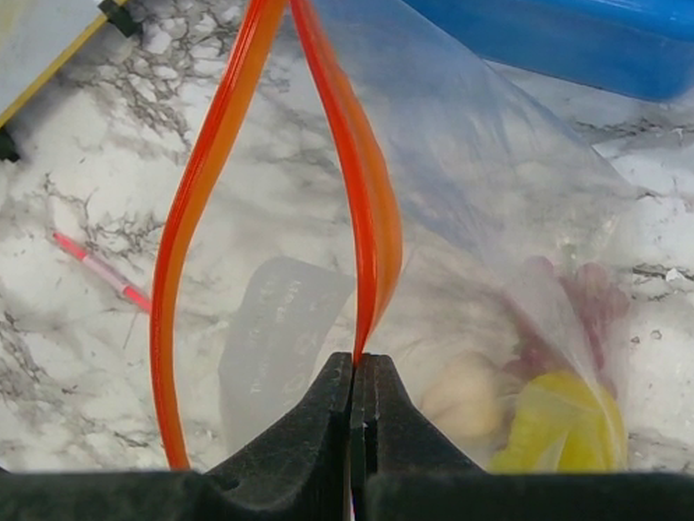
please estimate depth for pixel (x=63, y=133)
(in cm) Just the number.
53.4
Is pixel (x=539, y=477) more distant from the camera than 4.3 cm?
no
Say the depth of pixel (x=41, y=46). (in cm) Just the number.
51.3
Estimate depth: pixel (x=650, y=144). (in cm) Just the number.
36.7
